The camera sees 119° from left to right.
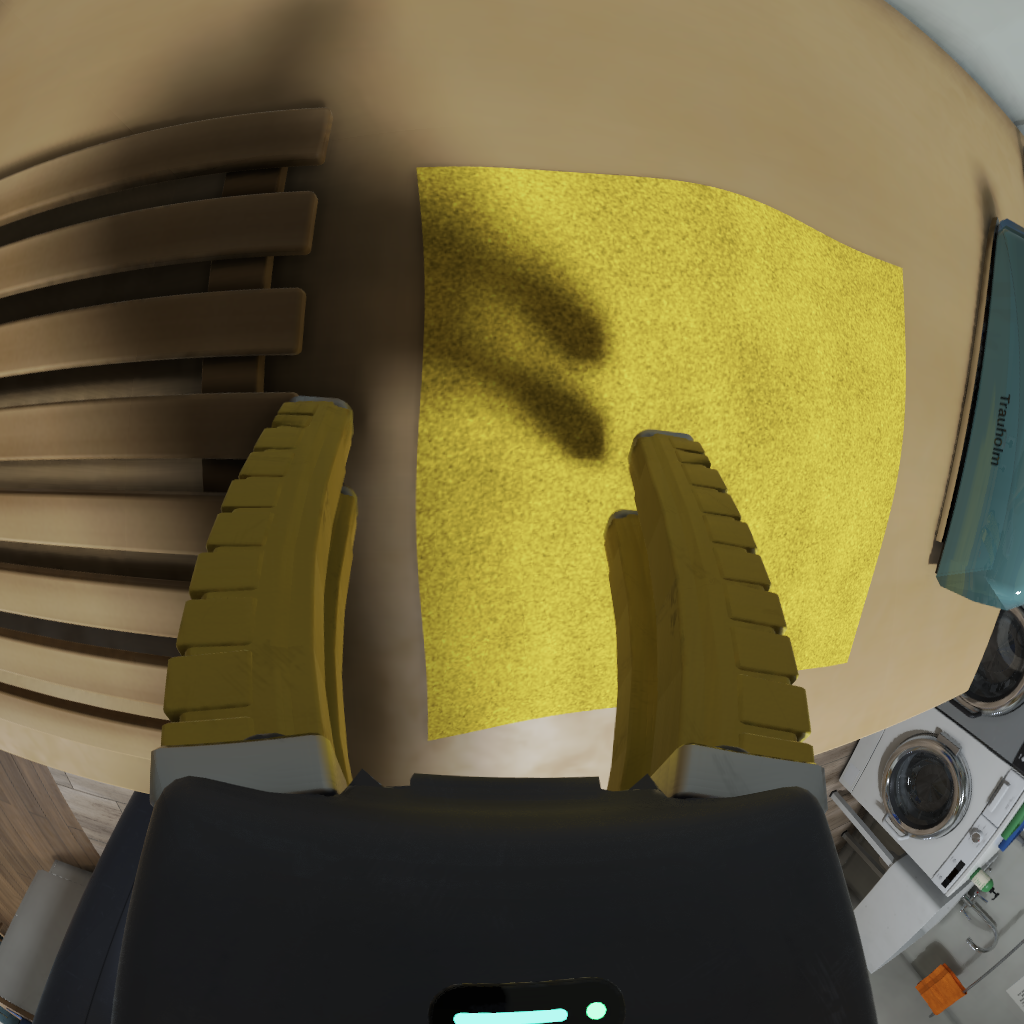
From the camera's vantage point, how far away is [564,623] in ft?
0.68

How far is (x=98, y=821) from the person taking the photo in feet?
3.73

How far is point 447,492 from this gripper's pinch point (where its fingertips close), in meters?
0.04

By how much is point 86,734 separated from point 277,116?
248mm

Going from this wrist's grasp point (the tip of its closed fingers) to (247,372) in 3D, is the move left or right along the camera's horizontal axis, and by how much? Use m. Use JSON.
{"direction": "left", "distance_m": 0.075}

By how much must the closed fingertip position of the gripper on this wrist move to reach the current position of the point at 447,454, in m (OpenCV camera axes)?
(-0.017, -0.012, 0.033)

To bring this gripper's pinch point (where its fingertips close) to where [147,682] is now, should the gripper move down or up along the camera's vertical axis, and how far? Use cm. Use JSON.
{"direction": "down", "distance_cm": 7.3}

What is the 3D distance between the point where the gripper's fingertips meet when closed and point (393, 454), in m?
0.05

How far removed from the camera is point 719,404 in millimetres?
194

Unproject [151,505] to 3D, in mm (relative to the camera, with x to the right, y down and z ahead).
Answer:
(-115, -2, 129)

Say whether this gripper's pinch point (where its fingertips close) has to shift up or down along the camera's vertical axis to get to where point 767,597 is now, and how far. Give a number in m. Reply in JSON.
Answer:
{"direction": "down", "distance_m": 0.026}

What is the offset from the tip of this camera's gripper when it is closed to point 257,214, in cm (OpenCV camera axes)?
(-6.9, -7.9, -3.2)

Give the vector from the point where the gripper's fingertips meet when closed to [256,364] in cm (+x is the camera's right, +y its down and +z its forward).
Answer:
(-7.2, -3.6, -1.3)

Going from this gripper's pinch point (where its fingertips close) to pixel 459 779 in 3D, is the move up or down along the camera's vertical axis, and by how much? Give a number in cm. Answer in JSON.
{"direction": "down", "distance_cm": 4.3}

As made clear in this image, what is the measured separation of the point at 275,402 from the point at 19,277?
0.405ft

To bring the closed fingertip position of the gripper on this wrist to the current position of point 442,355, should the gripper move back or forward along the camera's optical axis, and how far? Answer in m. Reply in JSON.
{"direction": "forward", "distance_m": 0.023}

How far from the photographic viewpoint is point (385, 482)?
0.18 m

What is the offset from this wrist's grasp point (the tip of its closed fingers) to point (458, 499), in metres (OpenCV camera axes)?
(-0.013, 0.004, 0.038)

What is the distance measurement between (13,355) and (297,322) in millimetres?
117

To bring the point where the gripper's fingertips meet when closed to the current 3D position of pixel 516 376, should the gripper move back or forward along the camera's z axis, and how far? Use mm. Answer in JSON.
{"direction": "forward", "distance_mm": 30}
